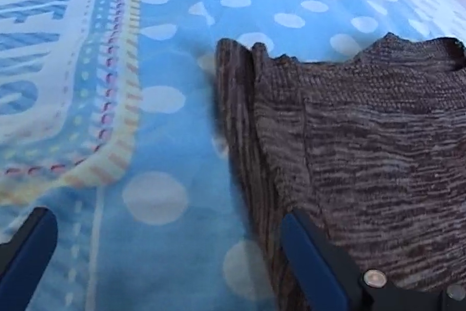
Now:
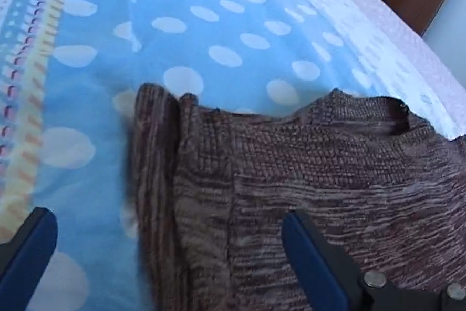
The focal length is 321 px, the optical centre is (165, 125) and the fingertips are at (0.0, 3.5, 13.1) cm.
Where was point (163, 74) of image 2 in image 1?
[237, 39]
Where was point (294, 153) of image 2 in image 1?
[357, 85]
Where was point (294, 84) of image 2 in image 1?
[355, 36]
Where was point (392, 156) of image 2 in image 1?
[451, 85]
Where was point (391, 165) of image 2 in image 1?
[450, 93]
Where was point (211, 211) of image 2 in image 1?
[288, 128]
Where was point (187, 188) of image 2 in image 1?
[265, 110]
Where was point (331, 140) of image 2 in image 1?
[390, 73]
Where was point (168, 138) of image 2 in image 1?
[245, 79]
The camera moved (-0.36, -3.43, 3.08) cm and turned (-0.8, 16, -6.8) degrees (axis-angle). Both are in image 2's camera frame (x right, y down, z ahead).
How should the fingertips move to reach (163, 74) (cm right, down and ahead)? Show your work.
Same point in image 1: (237, 39)
Lens distortion: too large to triangulate
Estimated depth: about 22.1 cm
Right of the camera = (x - centre x) * depth / focal length = (163 - 165) * 22.1 / 321 = -0.1 cm
Down from the camera = (y - centre y) * depth / focal length = (74 - 125) * 22.1 / 321 = -3.5 cm
Offset = (right, down, depth) - fingertips = (-0.1, -3.5, 22.1) - (0.0, 3.5, 13.1) = (-0.1, -7.0, 9.0) cm
Would the fingertips close on that exact spot? no
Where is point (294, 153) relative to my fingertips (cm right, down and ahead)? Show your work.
Same point in image 1: (357, 85)
Lens distortion: too large to triangulate
Estimated depth: about 18.7 cm
Right of the camera: about 8.0 cm
Down from the camera: about 1.7 cm
Offset = (right, down, depth) - fingertips = (8.0, 1.7, 18.7) - (0.0, 3.5, 13.1) = (8.0, -1.8, 5.6) cm
Would the fingertips close on that exact spot? no
